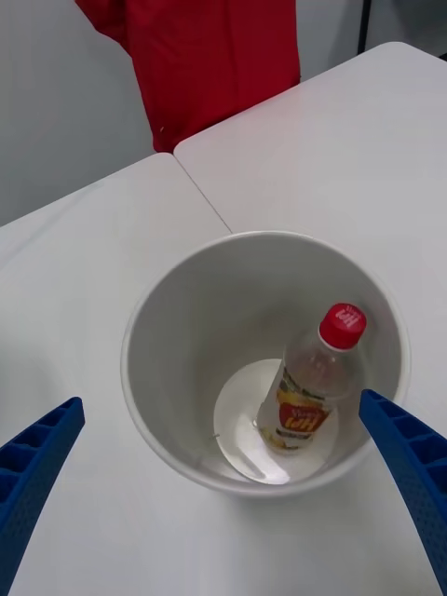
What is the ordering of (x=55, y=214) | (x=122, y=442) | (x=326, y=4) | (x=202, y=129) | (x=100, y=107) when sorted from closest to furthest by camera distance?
(x=122, y=442) → (x=55, y=214) → (x=202, y=129) → (x=100, y=107) → (x=326, y=4)

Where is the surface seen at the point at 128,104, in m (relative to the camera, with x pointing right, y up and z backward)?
(-0.344, 0.738, -1.365)

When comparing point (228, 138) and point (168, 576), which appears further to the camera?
point (228, 138)

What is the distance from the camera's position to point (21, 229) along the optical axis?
734 mm

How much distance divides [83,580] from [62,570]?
0.027 m

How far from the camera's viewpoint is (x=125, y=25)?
2.243ft

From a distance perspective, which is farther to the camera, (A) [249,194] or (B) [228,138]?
(B) [228,138]

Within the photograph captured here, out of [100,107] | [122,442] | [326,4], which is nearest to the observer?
[122,442]

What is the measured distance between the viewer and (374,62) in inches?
31.98

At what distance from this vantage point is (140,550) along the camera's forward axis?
402 millimetres

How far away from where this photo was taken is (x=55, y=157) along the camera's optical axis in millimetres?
1328

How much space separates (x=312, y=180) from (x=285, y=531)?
1.782 ft

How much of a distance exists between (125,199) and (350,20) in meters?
1.520

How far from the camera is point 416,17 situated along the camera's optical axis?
65.83 inches

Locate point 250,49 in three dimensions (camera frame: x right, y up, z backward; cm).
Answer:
(6.1, 50.6, -72.9)

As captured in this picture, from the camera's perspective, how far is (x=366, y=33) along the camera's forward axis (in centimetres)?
161.4

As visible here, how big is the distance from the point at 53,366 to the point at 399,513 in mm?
486

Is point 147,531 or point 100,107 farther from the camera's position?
point 100,107

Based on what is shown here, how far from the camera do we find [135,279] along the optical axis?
61.7 cm

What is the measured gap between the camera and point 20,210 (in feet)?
4.613

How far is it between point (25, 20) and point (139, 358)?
1.224 m

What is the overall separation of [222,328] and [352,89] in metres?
0.676

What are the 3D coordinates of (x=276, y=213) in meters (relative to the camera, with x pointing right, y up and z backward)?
(0.097, 0.150, -0.630)
